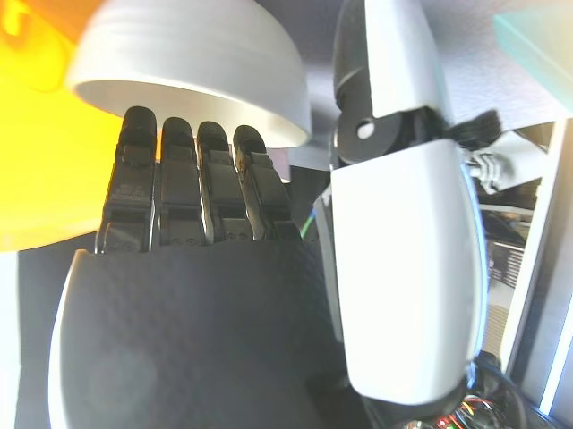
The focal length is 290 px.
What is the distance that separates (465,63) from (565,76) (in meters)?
0.07

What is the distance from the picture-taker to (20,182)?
0.14 meters

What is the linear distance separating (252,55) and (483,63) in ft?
0.46

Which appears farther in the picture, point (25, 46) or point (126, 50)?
point (25, 46)

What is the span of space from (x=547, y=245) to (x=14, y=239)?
0.56 meters

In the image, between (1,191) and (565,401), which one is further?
(565,401)

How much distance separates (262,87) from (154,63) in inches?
1.50

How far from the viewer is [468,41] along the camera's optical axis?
0.459 ft

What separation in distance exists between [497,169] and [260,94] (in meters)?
1.12

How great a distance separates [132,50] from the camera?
0.312 ft

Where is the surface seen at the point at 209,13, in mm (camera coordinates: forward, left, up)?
(100, 28, 79)

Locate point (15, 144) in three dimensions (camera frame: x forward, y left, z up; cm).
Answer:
(14.0, 14.2, 4.5)

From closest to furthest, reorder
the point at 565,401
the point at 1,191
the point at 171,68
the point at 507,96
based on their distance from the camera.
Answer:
the point at 171,68
the point at 1,191
the point at 507,96
the point at 565,401

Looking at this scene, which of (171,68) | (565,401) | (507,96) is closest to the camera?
(171,68)

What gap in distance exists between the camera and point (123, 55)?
95 mm

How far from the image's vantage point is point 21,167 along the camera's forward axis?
144mm

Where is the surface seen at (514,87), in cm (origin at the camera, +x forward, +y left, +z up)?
(17.6, -14.7, 9.3)

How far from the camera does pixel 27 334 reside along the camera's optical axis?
48.8cm

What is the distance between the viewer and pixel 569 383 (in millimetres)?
322

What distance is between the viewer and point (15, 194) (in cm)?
14.2

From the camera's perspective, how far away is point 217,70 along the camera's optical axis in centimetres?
9.7

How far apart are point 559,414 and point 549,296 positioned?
0.15 metres
